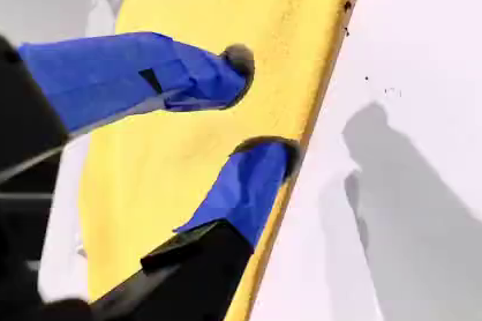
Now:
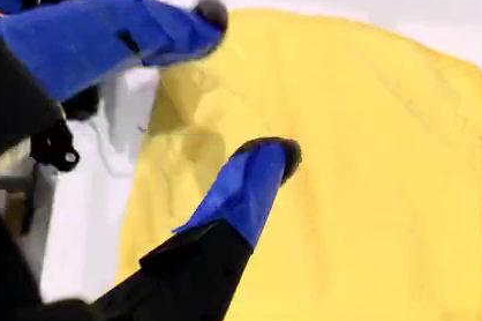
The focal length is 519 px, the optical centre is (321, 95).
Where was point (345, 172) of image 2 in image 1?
out of view
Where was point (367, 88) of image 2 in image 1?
out of view
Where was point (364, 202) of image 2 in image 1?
out of view
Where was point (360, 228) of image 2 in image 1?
[238, 24]
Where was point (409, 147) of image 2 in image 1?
out of view
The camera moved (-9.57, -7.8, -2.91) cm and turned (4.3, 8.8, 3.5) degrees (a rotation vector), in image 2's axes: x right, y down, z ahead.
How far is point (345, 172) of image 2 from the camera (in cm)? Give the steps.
Match in image 1: out of view, so can't triangulate
Estimated depth: about 27.3 cm
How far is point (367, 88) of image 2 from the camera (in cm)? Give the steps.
Match in image 1: out of view, so can't triangulate
Estimated depth: about 26.6 cm
